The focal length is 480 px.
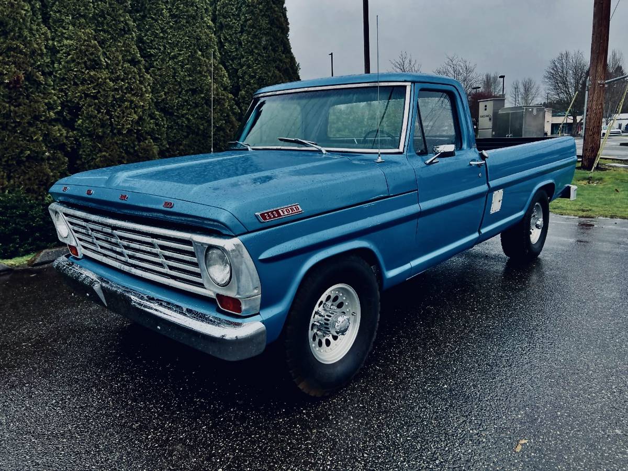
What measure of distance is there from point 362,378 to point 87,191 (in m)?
2.15

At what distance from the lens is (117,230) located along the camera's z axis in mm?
2865

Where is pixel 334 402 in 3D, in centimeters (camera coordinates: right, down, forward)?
(12, 101, 287)

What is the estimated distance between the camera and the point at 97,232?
3094 mm

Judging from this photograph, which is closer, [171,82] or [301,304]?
[301,304]

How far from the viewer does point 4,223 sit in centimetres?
620

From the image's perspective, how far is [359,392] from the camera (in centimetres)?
298

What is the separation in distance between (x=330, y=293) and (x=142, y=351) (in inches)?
64.8

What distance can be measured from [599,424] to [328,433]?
147 cm

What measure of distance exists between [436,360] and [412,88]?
199cm

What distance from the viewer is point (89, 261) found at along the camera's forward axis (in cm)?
332

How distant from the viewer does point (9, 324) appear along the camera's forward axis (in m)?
4.16

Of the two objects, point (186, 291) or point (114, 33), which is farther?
point (114, 33)

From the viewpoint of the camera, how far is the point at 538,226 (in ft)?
18.6

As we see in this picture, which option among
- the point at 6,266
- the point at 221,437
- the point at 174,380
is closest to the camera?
the point at 221,437

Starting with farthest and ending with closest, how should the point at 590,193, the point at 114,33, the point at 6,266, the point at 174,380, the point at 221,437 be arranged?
the point at 590,193 > the point at 114,33 > the point at 6,266 > the point at 174,380 > the point at 221,437

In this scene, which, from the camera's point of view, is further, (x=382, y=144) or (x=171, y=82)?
(x=171, y=82)

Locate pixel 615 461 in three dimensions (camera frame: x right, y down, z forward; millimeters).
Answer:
(1454, 1090, 2291)

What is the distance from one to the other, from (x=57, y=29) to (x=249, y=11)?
3390mm

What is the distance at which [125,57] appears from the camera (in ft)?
23.8

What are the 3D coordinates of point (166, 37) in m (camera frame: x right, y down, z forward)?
(-2.43, -3.25, 7.83)

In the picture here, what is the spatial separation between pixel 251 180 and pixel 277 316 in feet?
2.54

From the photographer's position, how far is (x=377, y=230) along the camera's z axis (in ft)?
10.0
